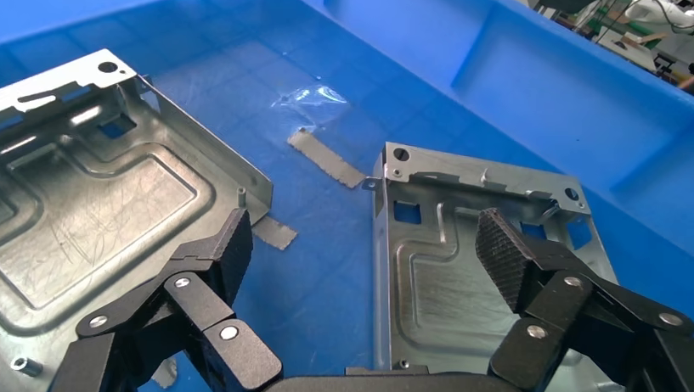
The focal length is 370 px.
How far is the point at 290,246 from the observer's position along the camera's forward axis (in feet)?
0.66

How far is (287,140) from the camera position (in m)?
0.25

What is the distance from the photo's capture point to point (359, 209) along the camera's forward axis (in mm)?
227

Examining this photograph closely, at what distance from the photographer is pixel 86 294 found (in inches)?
6.38

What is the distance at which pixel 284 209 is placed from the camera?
0.22m

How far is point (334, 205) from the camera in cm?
22.4

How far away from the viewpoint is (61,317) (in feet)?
0.51

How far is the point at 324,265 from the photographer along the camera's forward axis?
0.20 metres

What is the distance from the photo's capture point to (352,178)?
23.9cm
